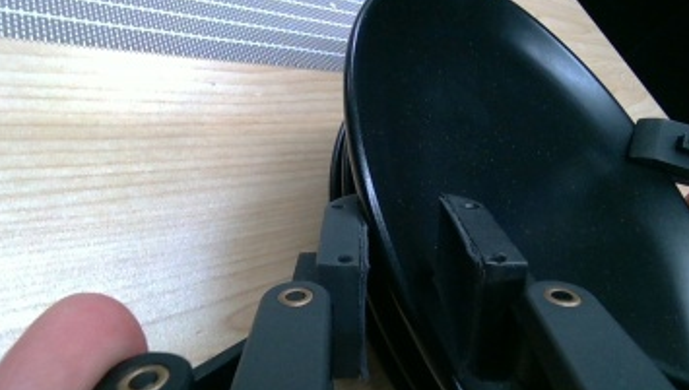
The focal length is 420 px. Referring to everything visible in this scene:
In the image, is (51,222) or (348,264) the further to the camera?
(51,222)

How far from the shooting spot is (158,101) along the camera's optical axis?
16.6 cm

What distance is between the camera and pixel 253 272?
0.148 meters

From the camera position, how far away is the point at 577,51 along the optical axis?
0.435 m

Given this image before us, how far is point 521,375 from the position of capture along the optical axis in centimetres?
7.1

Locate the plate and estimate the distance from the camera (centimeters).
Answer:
(519, 138), 19.6 centimeters

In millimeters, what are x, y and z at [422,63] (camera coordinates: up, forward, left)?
(55, 177, -33)

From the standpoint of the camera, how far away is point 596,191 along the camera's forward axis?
0.202 m

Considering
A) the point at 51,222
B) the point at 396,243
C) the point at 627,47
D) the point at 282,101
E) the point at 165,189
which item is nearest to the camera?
the point at 396,243

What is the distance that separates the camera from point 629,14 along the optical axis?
1.100 meters

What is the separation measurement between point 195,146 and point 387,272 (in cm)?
10.5

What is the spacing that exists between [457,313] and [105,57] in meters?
0.159

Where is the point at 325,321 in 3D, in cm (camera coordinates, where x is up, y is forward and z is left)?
(-1.9, 6.4, 0.3)

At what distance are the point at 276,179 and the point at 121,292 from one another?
70 mm

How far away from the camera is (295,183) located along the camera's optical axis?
177 millimetres

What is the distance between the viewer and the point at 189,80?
178 millimetres

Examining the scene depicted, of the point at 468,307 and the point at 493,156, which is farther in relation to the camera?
the point at 493,156

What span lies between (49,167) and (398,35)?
0.131 metres
